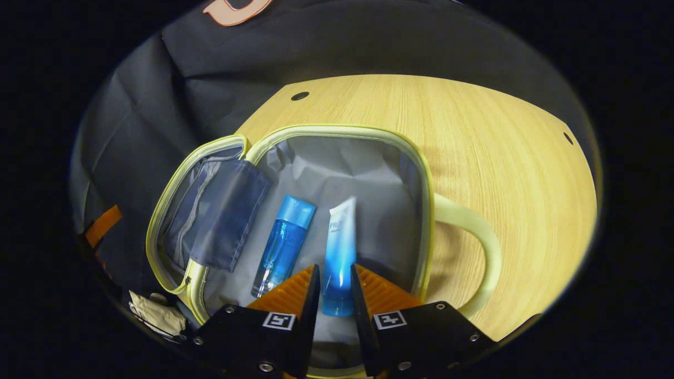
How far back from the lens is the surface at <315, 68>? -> 423mm.
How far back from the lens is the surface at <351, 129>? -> 188mm.
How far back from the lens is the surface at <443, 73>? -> 314mm.
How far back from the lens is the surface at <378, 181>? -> 217mm.
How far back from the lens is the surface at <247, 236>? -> 196mm.
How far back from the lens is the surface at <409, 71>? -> 358mm.
